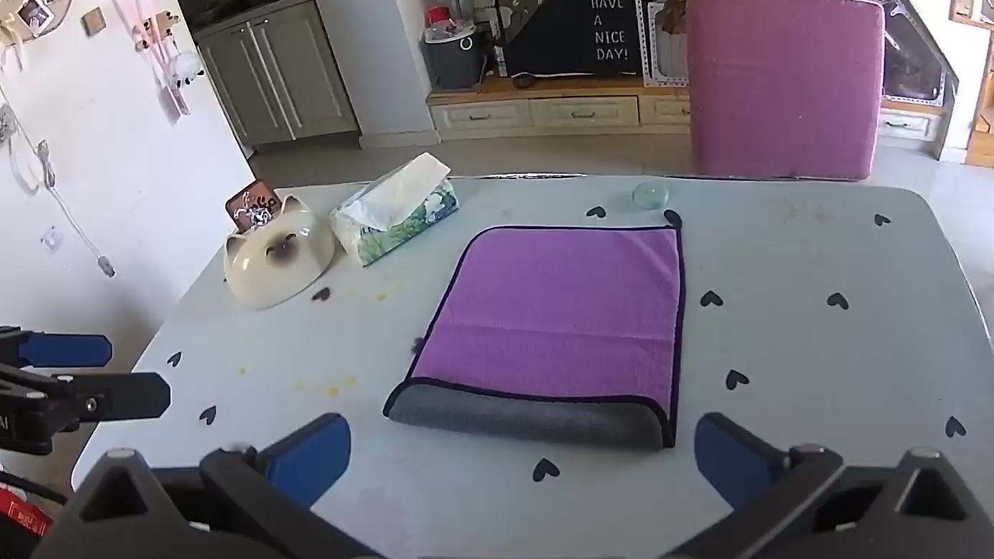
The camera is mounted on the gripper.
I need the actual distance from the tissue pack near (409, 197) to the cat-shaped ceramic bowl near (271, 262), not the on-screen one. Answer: 21.9 cm
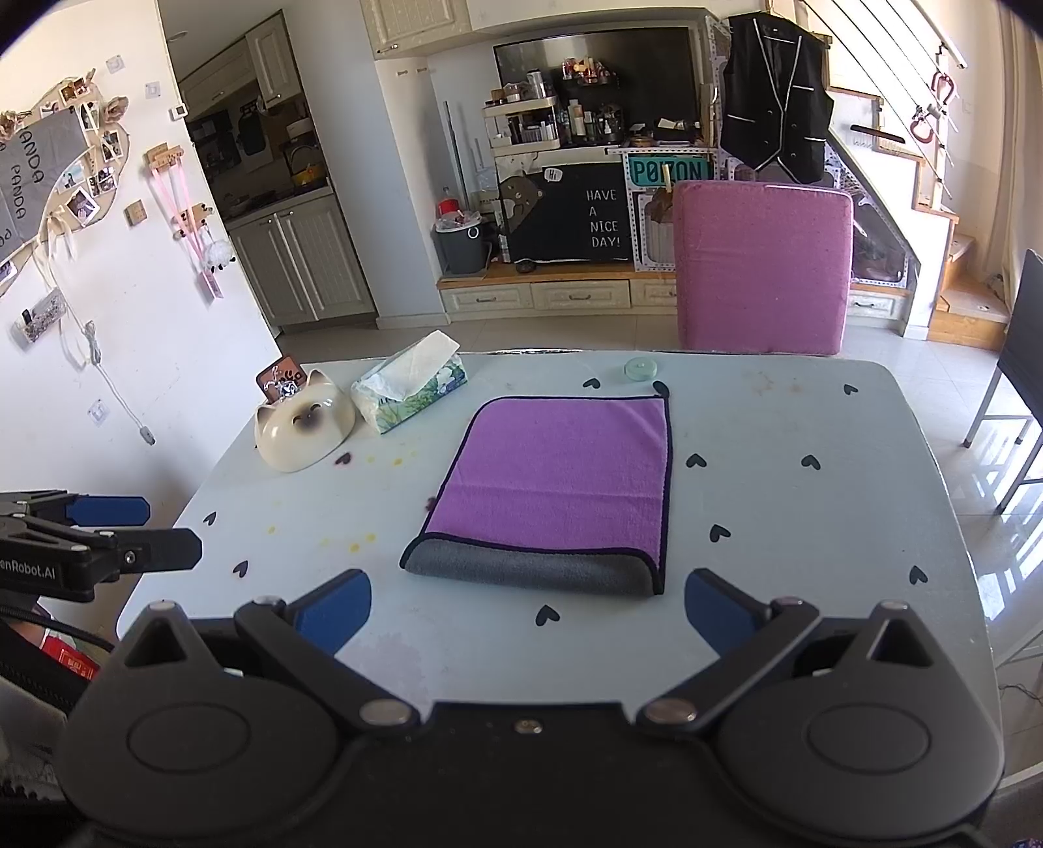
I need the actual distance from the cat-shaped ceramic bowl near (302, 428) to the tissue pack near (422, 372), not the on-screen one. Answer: 20.9 cm
